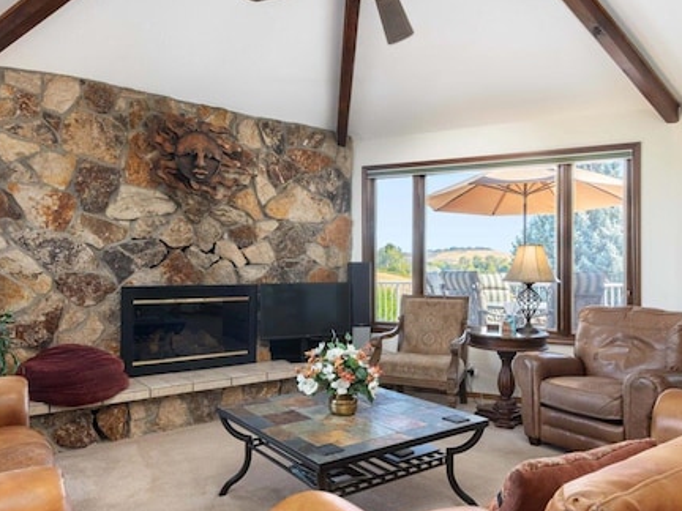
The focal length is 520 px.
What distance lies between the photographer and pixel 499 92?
4556 millimetres

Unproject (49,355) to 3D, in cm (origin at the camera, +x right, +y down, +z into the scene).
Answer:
(-203, 70, 361)

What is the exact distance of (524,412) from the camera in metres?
3.67

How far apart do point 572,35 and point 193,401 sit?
13.1 feet

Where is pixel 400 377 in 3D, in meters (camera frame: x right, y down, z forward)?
(0.50, 1.04, 4.41)

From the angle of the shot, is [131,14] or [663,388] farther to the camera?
[131,14]

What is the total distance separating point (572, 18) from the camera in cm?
380

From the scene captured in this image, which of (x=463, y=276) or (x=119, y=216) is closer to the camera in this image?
(x=119, y=216)

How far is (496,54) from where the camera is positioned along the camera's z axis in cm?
423

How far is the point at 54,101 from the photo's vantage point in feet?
12.8

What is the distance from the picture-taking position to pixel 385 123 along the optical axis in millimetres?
5291

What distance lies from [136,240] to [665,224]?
168 inches

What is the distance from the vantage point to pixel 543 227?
4855 mm

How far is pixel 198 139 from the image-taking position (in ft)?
14.5

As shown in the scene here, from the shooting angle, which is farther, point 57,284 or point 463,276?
point 463,276

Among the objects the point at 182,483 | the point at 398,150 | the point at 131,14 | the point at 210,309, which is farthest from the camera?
the point at 398,150

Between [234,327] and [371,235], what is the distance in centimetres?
176

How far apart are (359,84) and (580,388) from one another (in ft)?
10.3

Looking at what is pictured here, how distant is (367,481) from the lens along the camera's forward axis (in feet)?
7.65

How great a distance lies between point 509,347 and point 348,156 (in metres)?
2.65

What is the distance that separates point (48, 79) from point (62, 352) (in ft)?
6.54

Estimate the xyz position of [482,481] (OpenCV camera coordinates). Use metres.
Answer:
(0.82, 1.32, 3.00)

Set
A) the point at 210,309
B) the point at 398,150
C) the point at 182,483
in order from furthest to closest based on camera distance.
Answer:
the point at 398,150 > the point at 210,309 > the point at 182,483
